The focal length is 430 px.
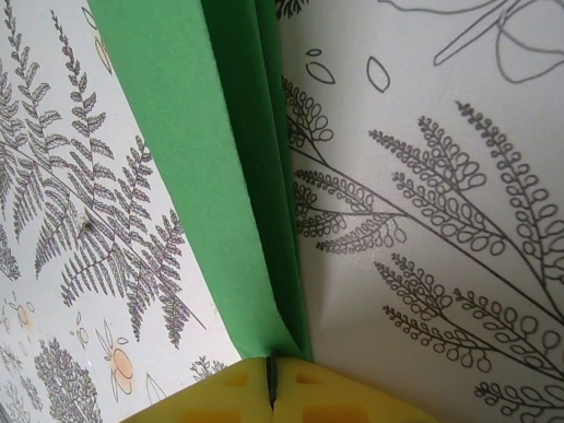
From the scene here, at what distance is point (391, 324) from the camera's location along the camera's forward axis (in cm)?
7.4

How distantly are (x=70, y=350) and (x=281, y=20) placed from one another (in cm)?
15.1

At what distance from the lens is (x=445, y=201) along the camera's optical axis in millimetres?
64

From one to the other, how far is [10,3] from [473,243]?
0.488 ft

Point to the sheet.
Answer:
[178, 118]

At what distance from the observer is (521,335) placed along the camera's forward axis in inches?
2.44

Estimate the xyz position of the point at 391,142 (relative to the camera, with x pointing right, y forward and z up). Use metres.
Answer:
(0.017, 0.067, 0.011)

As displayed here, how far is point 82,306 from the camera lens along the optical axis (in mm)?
148

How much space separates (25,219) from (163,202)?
89mm

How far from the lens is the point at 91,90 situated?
114 millimetres

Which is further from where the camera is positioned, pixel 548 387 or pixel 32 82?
pixel 32 82

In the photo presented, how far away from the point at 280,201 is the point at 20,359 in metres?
0.197

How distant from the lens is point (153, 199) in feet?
0.354

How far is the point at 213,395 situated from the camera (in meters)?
0.073

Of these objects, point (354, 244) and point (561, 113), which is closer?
point (561, 113)

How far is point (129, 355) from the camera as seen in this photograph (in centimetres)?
13.5

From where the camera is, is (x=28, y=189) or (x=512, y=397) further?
(x=28, y=189)

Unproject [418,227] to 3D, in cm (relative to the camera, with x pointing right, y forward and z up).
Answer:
(2.1, 6.8, -0.3)
